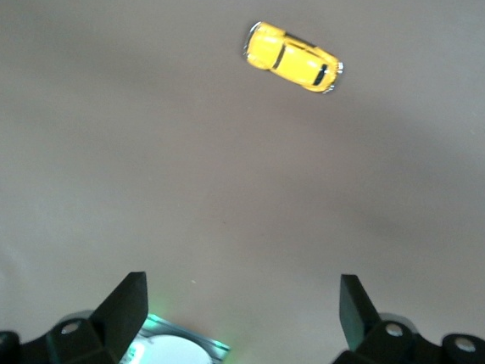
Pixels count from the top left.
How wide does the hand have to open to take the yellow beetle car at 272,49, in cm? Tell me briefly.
About 4.9 cm across.
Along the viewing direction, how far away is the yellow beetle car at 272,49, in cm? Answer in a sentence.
The depth is 35.5 cm.
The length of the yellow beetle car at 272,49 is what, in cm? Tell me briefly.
around 11.4 cm
